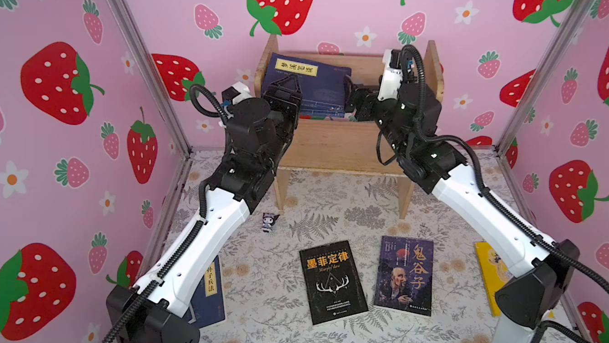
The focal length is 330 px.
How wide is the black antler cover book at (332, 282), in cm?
14.5
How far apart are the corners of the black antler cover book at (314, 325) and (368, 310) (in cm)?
14.4
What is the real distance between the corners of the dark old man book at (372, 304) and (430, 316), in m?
0.149
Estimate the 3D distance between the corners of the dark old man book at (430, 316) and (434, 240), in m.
0.205
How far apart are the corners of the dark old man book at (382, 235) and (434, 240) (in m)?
0.148
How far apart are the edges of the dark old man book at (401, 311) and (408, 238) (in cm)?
20.4
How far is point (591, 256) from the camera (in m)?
0.845
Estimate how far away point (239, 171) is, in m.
0.535
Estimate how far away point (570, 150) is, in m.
0.921
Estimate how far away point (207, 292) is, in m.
0.884
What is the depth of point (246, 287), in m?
0.908
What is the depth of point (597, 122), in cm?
83.7
